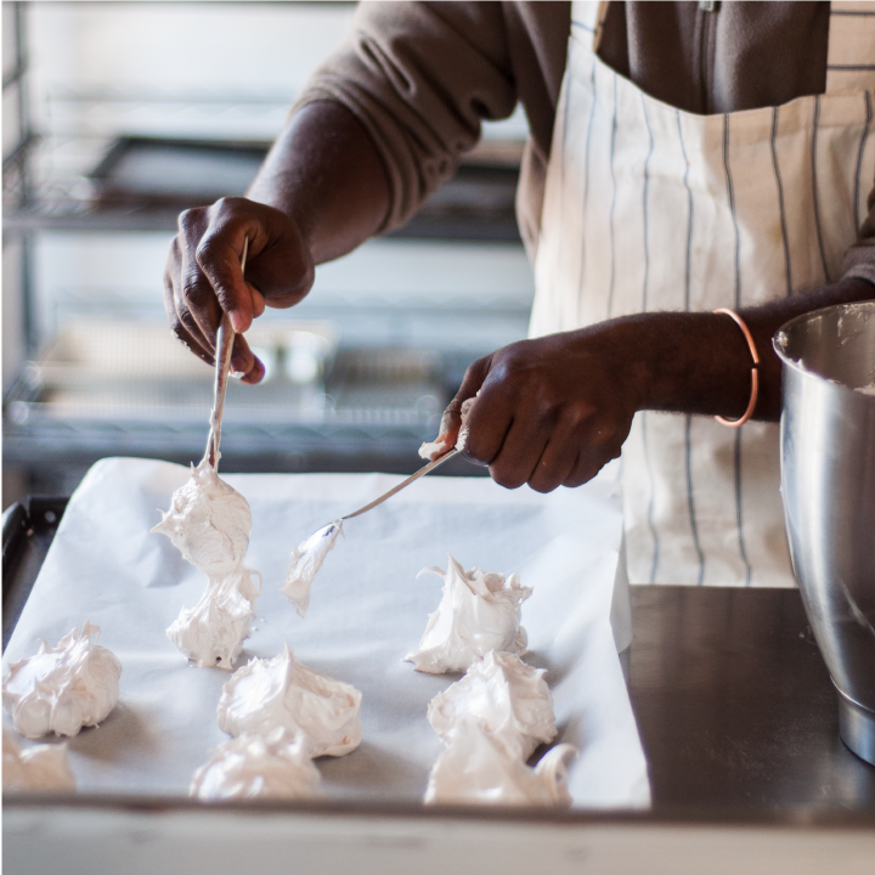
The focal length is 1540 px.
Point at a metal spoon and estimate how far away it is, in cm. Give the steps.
Position in the image: (221, 373)
Edges: (212, 466), (246, 237)
Size in the image = √((246 − 212)² + (466 − 237)²) = 232 px
Physical size ≈ 12.9 cm
Distance from the camera = focal length × physical size ÷ size in the image = 1540 × 12.9 ÷ 232 = 85.6 cm
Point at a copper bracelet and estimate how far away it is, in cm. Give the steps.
Position in the image: (752, 371)
Edges: (733, 310), (745, 422)
Size in the image = √((745 − 733)² + (422 − 310)²) = 113 px
Physical size ≈ 6.3 cm
Distance from the camera = focal length × physical size ÷ size in the image = 1540 × 6.3 ÷ 113 = 85.9 cm
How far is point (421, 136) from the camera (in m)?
1.09
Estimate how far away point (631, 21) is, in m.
0.98
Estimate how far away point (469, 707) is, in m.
0.77
